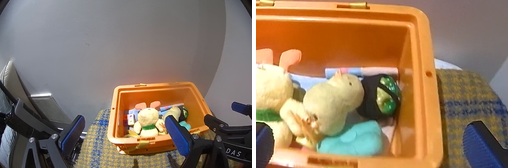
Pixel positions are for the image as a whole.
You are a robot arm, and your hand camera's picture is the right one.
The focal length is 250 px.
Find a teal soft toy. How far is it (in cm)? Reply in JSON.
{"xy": [352, 138], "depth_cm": 27.9}
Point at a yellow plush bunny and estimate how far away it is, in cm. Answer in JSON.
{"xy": [265, 91], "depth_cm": 28.5}
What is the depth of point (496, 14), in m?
0.364
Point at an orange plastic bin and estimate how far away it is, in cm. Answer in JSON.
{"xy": [430, 102], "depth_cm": 22.6}
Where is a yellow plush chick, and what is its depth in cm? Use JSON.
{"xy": [334, 100], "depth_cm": 28.8}
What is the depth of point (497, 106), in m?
0.390
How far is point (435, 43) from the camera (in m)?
0.423
